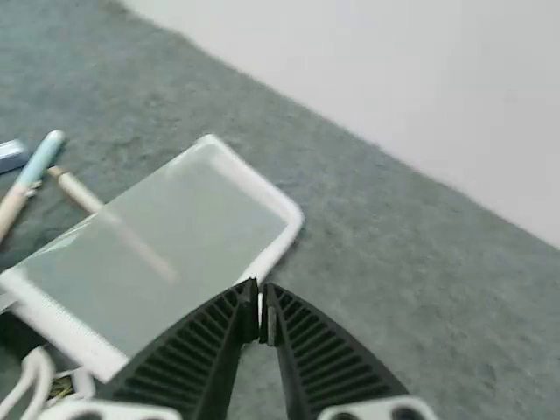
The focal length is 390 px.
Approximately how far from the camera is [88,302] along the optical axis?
279 mm

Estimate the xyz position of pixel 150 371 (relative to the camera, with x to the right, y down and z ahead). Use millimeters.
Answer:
(-29, 34, 84)

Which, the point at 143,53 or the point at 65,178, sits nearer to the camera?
the point at 65,178

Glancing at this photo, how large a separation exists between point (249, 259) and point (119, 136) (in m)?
0.18

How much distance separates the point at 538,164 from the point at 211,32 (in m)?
0.44

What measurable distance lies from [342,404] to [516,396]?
347mm

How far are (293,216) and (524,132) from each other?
28.7 cm

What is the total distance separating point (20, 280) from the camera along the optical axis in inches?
10.51

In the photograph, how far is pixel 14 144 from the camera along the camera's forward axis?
1.132 ft

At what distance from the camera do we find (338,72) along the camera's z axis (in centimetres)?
49.8

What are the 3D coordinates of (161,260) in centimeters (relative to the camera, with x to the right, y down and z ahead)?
(-10.2, 4.0, 31.8)

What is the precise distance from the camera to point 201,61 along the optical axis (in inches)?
21.04

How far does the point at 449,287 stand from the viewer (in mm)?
402

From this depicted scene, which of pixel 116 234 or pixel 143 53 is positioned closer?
pixel 116 234

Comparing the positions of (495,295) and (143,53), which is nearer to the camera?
(495,295)

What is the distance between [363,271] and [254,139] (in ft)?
0.65

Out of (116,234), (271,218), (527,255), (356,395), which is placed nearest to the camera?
(356,395)

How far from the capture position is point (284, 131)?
491 mm

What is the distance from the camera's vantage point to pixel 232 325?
10.6cm

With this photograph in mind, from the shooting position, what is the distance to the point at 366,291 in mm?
364

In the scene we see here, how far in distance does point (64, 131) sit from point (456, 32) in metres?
0.41

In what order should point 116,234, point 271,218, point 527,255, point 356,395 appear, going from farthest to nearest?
point 527,255, point 271,218, point 116,234, point 356,395

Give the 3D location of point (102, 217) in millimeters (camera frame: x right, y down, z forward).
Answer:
(-153, 6, 327)
